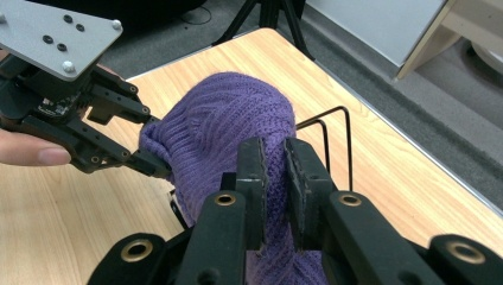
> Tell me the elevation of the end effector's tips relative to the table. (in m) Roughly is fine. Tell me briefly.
The tips are 0.24 meters up.
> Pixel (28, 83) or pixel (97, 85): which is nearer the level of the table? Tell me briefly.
Pixel (97, 85) is lower.
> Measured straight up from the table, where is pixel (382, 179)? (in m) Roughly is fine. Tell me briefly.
It's 0.00 meters up.
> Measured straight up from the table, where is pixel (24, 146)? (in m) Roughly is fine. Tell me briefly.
Its height is 0.19 meters.
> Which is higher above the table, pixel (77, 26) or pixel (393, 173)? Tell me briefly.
It's pixel (77, 26).
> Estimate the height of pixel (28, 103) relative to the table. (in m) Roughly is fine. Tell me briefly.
Its height is 0.20 meters.
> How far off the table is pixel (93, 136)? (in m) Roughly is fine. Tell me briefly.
Its height is 0.17 meters.
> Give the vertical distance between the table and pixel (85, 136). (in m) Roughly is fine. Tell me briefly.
It's 0.17 meters up.
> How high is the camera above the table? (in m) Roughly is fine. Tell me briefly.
The camera is at 0.34 meters.
